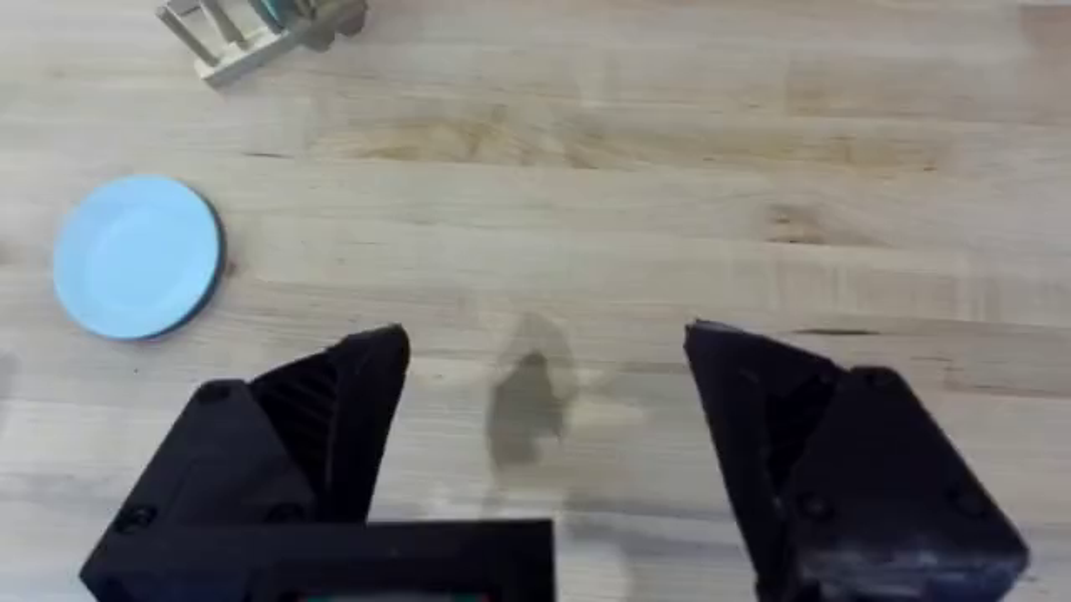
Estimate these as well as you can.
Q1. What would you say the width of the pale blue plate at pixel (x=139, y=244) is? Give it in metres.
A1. 0.121 m wide.

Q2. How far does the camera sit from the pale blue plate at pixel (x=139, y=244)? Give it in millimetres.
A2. Looks like 421 mm.

